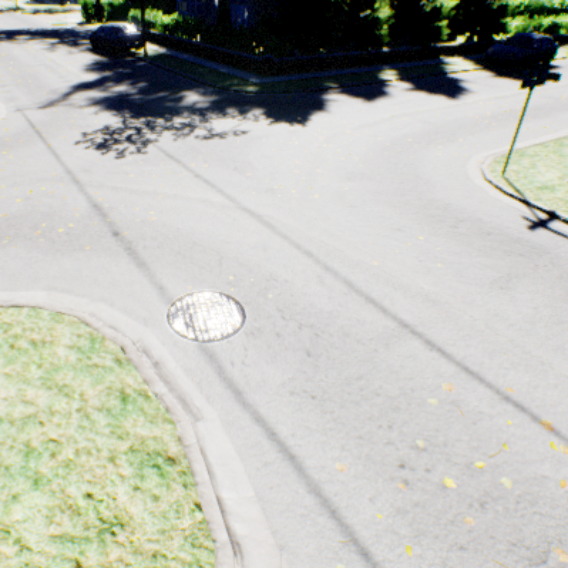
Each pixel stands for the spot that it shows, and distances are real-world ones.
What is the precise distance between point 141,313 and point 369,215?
5313mm

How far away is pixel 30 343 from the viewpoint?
223 inches

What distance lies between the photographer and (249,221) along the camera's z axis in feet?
29.7

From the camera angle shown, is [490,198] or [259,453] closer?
[259,453]

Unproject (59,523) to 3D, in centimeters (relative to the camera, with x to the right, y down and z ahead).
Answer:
(-200, 209, 402)

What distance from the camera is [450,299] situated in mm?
7506

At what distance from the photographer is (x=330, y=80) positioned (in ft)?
69.0

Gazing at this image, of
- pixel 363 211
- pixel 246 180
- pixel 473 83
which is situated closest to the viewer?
pixel 363 211

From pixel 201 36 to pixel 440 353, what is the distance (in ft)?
84.0

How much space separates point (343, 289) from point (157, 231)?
3.66m

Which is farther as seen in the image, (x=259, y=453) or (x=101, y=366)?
(x=101, y=366)

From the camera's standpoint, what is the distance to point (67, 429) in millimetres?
4757

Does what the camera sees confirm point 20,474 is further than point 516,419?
No

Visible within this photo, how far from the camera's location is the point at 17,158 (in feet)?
36.0

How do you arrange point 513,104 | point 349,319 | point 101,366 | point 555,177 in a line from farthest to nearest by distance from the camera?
point 513,104, point 555,177, point 349,319, point 101,366

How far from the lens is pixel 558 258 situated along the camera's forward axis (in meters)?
8.87

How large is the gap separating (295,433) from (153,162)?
28.1ft

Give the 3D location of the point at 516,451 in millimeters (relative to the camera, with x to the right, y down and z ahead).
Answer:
(2366, 1712, 5346)

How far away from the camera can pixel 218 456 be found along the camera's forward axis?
4.84 m

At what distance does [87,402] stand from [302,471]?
2447 millimetres

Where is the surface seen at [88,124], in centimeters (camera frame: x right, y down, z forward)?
(-637, -520, 1372)

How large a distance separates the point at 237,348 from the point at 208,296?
115 centimetres

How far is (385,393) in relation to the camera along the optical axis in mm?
5797
